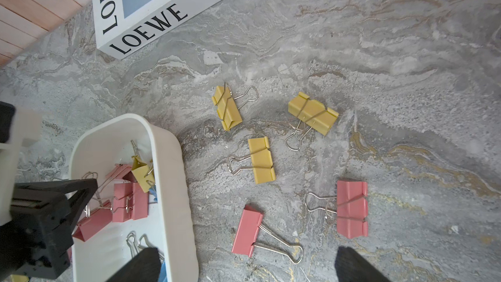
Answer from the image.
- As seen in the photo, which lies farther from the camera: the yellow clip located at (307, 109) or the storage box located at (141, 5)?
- The storage box.
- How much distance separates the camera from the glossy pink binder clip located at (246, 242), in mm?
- 234 mm.
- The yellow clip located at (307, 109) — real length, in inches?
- 2.0 in.
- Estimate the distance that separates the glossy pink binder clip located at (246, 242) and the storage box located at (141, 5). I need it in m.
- 0.347 m.
